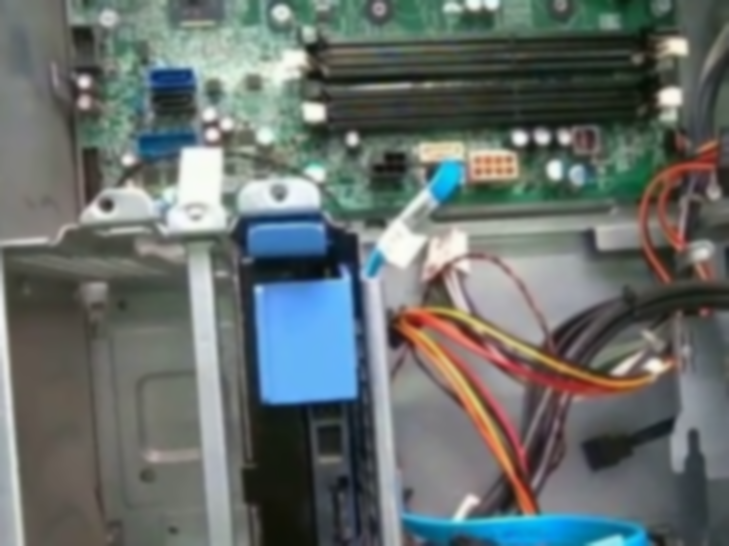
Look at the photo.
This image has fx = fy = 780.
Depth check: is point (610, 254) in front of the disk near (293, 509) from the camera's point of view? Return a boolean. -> false
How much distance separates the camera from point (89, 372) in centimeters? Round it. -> 32 cm
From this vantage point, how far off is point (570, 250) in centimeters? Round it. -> 34 cm
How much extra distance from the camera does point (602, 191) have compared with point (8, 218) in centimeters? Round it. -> 9 cm
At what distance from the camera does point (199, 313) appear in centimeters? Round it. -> 17 cm
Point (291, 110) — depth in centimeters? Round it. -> 32 cm
